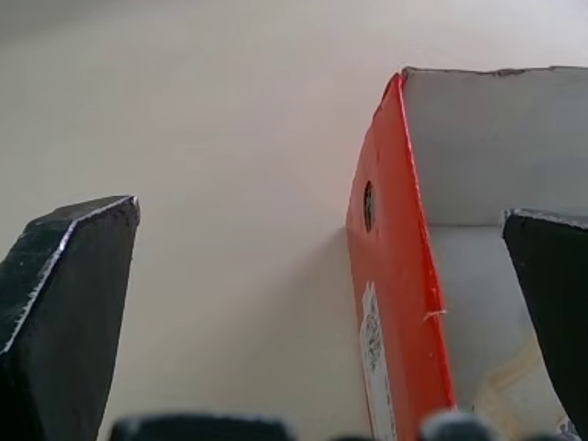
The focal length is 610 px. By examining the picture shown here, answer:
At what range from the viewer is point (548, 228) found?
0.092 meters

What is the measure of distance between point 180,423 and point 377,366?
11.9 centimetres

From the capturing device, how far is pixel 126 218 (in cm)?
9.9

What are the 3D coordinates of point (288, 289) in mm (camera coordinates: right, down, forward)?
(-2, 24, 220)

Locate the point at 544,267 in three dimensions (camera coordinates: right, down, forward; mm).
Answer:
(38, 7, 94)

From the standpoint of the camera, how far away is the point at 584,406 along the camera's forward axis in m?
0.081

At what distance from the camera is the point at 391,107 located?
0.516ft

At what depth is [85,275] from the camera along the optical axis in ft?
0.250

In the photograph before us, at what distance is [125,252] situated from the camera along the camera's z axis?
98 millimetres

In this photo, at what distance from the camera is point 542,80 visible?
0.172m

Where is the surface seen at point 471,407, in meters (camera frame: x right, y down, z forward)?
(0.058, 0.061, 0.202)

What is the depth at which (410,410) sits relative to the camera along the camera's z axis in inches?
5.21

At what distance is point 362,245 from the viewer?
0.203 m
